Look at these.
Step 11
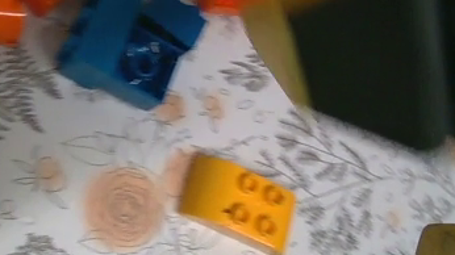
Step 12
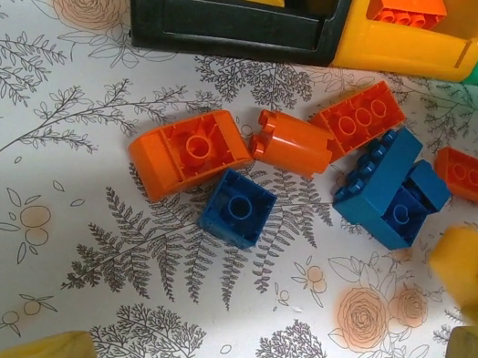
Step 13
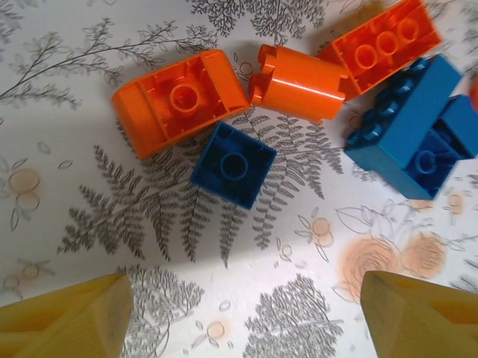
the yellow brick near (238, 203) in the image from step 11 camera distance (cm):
25.4
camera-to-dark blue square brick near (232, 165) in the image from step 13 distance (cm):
14.0
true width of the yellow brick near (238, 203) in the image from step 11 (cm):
3.3
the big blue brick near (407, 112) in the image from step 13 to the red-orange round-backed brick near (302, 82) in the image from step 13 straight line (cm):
5.8
